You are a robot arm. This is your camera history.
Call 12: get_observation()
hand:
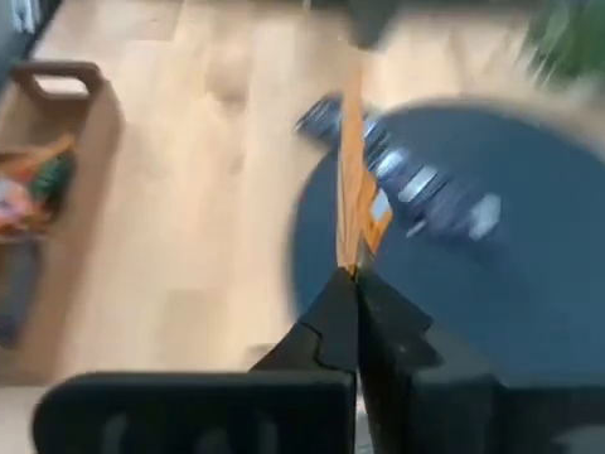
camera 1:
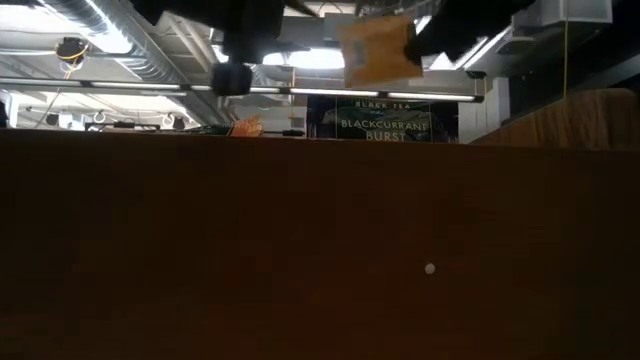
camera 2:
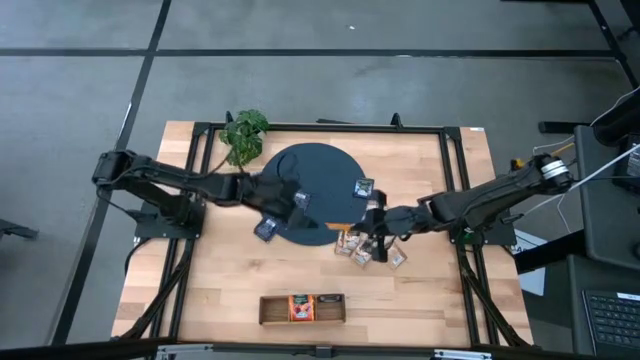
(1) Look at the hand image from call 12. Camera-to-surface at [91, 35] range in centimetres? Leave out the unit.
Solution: 45.5
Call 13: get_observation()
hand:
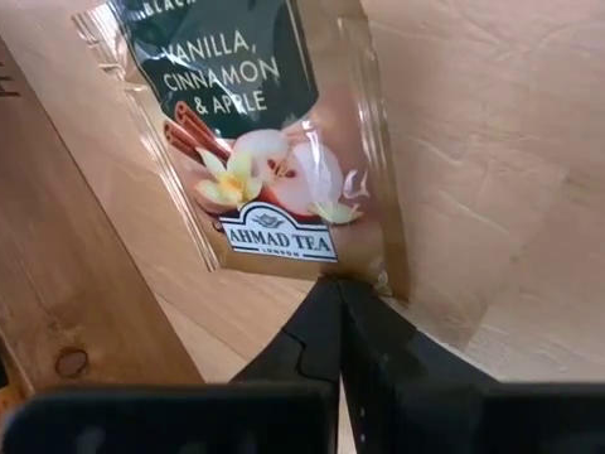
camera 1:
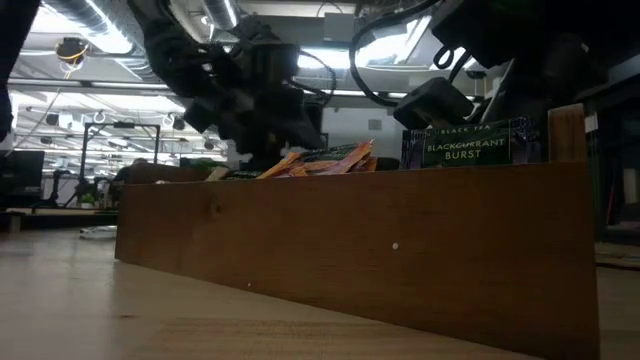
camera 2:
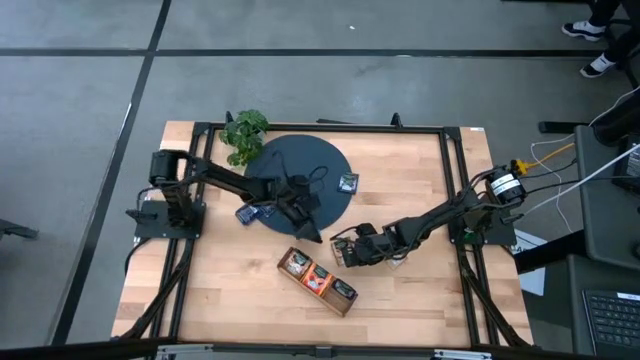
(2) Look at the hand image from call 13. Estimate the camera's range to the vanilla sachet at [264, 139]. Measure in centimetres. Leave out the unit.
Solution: 8.8
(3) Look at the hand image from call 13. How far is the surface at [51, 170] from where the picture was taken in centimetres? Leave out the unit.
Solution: 15.5
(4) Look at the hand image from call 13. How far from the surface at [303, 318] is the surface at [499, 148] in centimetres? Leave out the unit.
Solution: 4.6
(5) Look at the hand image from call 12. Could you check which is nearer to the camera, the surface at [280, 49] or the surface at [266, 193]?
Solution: surface at [266, 193]
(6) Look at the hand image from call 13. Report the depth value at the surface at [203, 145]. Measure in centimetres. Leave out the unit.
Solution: 9.6
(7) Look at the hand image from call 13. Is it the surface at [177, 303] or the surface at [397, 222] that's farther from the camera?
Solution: surface at [177, 303]
